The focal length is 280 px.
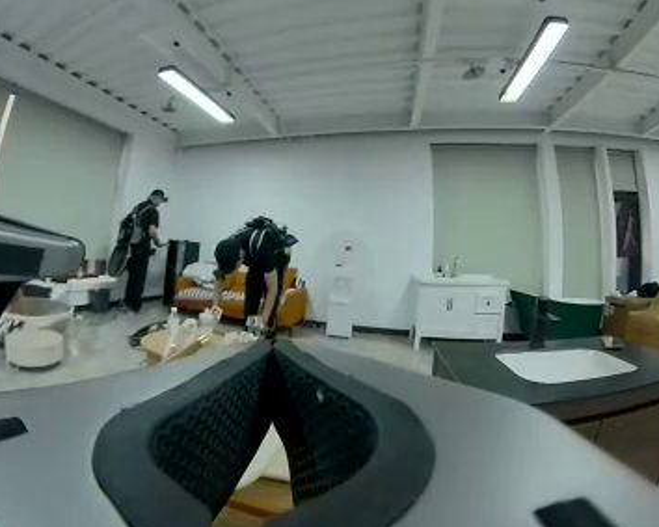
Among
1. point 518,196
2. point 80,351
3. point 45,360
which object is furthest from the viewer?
point 518,196

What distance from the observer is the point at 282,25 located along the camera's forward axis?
1.737m

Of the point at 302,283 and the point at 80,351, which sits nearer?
the point at 80,351

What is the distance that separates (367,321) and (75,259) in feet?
12.064

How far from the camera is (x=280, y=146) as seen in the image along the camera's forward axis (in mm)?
3780

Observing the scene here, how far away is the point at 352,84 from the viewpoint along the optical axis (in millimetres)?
2708

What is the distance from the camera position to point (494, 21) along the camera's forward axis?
161.9 centimetres

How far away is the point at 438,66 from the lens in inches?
90.49

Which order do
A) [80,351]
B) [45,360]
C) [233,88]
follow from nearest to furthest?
1. [45,360]
2. [80,351]
3. [233,88]

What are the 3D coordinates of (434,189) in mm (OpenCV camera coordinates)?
(1379, -917, 3549)

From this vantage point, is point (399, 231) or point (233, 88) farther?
point (399, 231)

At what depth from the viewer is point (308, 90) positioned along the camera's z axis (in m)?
2.823

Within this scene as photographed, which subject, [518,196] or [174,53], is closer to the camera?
[174,53]

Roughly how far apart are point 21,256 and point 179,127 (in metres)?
4.759

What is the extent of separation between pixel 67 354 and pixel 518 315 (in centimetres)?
452.2

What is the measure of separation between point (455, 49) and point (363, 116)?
155.8cm

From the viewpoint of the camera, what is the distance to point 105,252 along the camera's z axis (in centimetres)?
318.2

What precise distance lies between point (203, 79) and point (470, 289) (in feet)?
12.141

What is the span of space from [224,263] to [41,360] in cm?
157.2

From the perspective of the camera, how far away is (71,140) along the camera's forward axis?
2352 millimetres

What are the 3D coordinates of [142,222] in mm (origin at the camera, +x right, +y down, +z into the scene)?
(-2395, -458, 3106)

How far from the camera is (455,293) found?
10.110 feet

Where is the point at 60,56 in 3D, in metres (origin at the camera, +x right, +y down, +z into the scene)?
(-2.760, -2.073, 1.590)
